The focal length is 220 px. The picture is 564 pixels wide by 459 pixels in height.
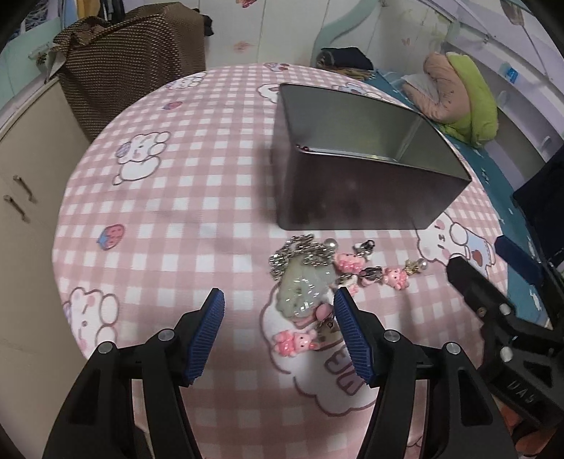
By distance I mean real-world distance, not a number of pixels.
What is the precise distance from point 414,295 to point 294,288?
0.09m

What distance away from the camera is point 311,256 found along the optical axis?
0.15 metres

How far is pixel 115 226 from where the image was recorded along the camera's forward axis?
0.462 feet

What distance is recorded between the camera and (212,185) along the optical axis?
0.17 metres

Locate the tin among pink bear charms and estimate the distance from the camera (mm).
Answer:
(358, 191), 128 mm

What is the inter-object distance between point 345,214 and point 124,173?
0.20 metres

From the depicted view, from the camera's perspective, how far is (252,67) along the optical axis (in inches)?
13.45

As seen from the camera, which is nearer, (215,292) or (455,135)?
(215,292)

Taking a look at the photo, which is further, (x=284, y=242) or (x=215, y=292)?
(x=284, y=242)

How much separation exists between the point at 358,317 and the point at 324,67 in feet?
5.02

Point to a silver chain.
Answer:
[285,254]

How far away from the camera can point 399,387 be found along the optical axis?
4.7 cm

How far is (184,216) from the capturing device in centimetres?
15.4

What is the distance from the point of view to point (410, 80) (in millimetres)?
1103

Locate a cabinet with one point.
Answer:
[16,189]

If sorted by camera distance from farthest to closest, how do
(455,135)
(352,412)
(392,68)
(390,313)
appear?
1. (392,68)
2. (455,135)
3. (390,313)
4. (352,412)

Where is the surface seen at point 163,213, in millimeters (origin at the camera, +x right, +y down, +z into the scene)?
(-90, -13, 153)

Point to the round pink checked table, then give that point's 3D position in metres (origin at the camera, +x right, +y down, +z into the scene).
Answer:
[164,196], at (-0.094, -0.027, 0.161)

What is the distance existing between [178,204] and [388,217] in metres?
0.16

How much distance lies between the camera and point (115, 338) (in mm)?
100

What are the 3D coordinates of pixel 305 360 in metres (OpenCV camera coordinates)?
(0.013, 0.075, 0.112)
